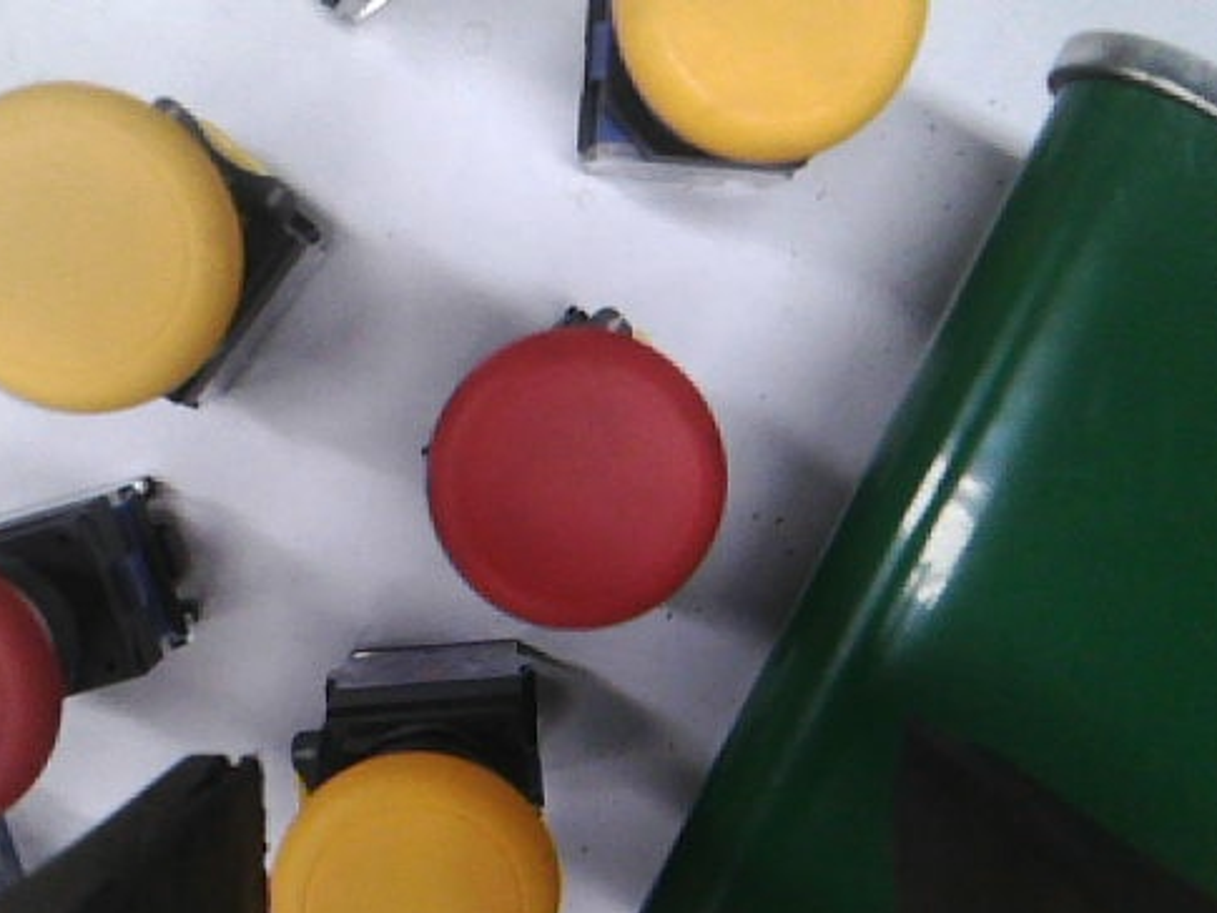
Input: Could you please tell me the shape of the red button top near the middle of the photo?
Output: It is round, like a circle seen from above.
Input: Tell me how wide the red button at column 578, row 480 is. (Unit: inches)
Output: Approximately 1.5 inches.
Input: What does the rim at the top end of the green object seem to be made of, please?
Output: Silvery metal
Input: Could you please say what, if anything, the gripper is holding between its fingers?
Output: The gripper does not appear to be holding anything.
